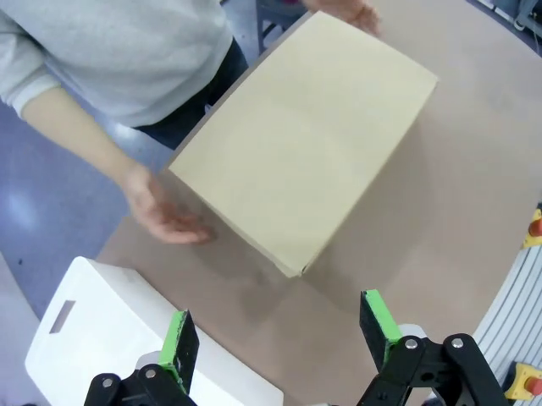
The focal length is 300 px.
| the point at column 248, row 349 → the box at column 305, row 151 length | 0.30 metres |
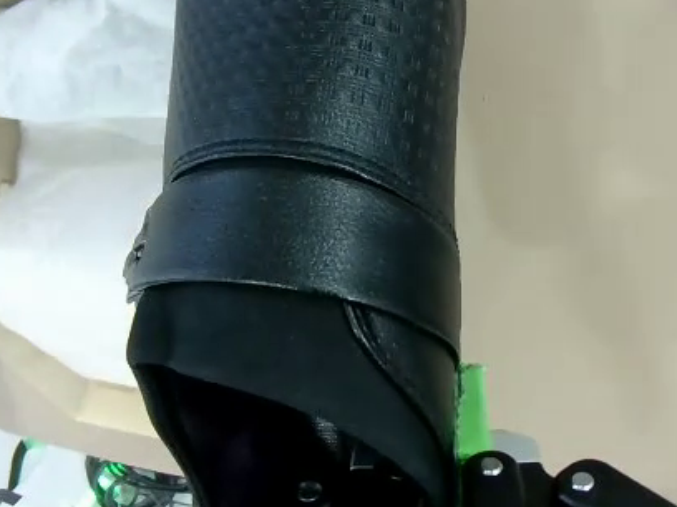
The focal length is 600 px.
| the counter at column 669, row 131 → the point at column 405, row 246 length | 0.28 metres |
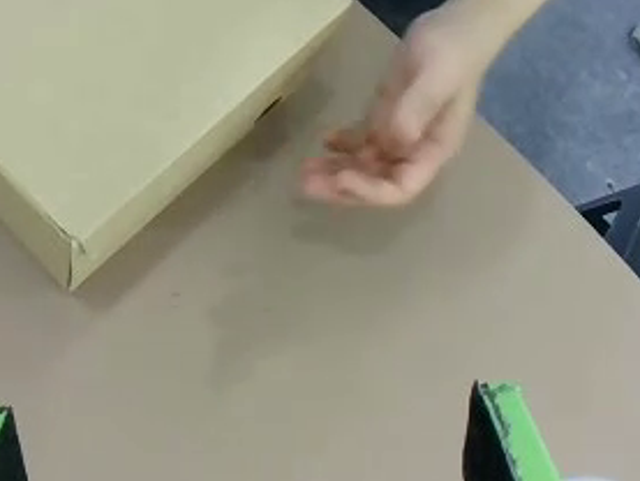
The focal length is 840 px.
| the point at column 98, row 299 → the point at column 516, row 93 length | 1.32 metres |
